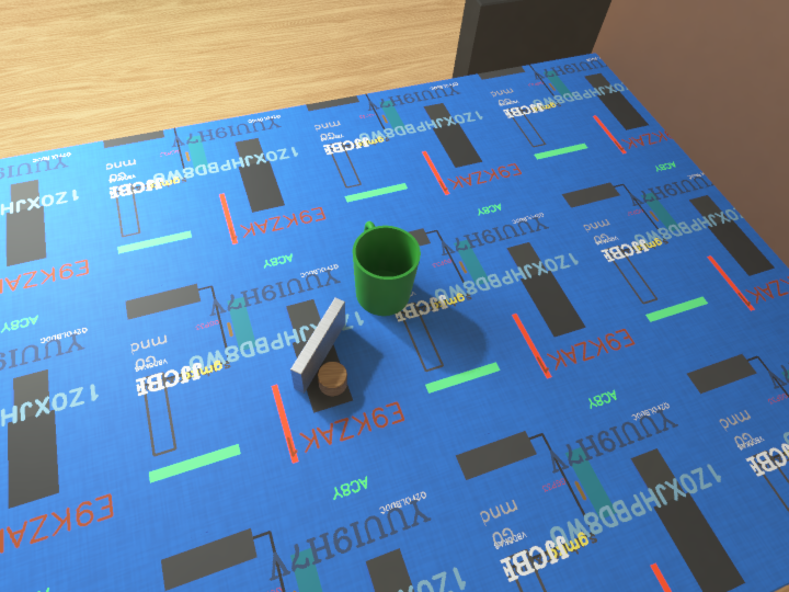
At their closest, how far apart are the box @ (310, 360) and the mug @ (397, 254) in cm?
Approximately 3.2 centimetres
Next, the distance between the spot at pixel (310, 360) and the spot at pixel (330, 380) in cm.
Approximately 3.9 centimetres
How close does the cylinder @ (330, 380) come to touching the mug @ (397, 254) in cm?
Approximately 9.7 centimetres
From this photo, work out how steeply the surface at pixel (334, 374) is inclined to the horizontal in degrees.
Approximately 0°
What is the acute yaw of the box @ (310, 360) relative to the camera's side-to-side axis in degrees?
Approximately 66°
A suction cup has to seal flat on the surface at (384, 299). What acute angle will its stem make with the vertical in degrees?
Approximately 87°
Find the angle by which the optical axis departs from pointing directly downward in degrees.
Approximately 34°
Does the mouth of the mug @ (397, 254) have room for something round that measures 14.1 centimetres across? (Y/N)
N
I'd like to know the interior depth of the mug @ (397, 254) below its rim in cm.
Approximately 9.0 centimetres
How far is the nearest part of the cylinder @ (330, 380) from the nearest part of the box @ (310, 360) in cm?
Approximately 0.8 centimetres
